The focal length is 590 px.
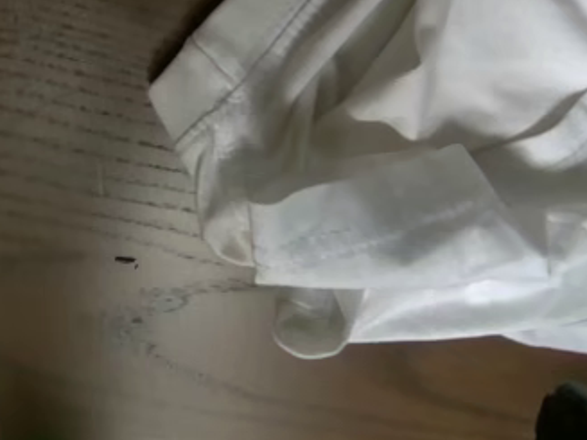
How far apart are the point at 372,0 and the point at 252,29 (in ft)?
0.111

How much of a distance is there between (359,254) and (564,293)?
95 mm

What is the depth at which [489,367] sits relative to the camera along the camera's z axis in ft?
0.870

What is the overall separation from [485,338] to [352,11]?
15.7 centimetres

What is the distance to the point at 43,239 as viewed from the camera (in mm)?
191

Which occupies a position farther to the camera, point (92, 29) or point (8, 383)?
point (8, 383)

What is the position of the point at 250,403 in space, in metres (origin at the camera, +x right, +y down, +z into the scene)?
(-0.019, 0.080, 0.255)

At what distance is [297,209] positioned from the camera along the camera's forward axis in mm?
168

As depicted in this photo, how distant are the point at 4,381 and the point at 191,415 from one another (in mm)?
78

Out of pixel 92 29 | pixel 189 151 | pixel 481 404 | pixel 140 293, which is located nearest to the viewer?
pixel 92 29

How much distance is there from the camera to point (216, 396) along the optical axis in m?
0.249

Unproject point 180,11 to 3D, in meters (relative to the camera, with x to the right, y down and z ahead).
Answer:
(-0.031, -0.057, 0.157)

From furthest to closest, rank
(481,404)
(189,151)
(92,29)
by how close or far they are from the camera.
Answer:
1. (481,404)
2. (189,151)
3. (92,29)

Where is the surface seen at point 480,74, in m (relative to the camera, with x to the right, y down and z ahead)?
(0.053, -0.041, 0.166)

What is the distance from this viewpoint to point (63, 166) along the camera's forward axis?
0.582 ft

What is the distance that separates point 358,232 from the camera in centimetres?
16.9

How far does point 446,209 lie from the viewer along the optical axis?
171mm

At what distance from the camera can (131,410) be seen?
9.69 inches

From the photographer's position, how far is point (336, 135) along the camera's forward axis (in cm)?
17.8

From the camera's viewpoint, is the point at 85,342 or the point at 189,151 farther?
the point at 85,342

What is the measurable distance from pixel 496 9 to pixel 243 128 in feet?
0.257

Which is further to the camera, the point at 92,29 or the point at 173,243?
the point at 173,243

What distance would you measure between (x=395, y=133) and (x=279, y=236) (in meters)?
0.046
